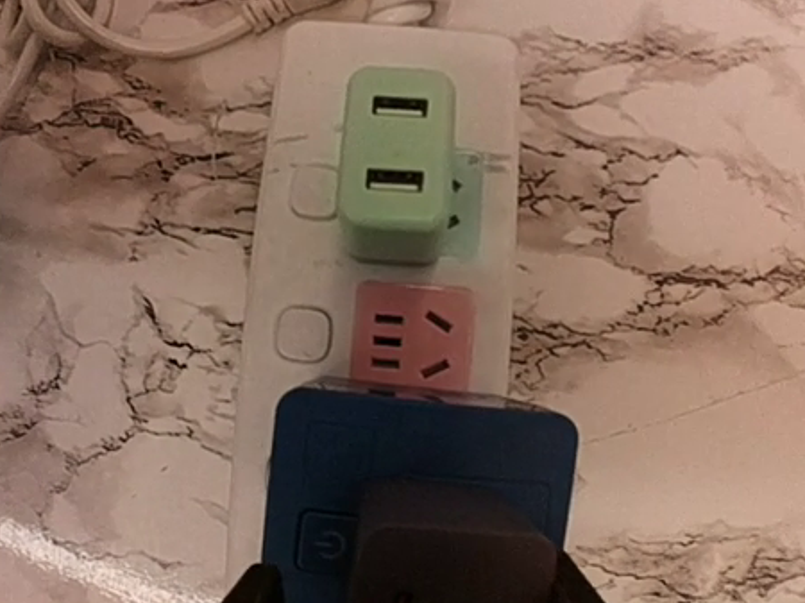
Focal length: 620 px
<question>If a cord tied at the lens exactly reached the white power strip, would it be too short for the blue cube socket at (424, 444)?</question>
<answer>No</answer>
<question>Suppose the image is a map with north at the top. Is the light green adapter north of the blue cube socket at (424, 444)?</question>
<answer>Yes</answer>
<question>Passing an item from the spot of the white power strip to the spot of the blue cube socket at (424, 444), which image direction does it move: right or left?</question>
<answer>Right</answer>
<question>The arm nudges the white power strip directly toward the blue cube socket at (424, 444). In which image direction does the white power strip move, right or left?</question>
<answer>Right</answer>
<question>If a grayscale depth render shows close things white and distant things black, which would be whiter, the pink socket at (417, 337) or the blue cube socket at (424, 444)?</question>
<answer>The blue cube socket</answer>
